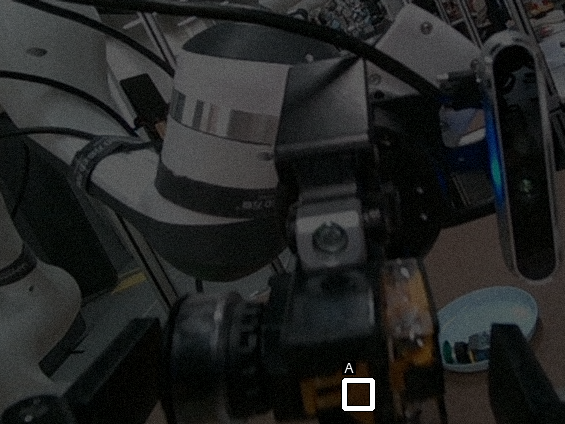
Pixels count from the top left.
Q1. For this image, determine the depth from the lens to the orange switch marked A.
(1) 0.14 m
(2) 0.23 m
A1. 1

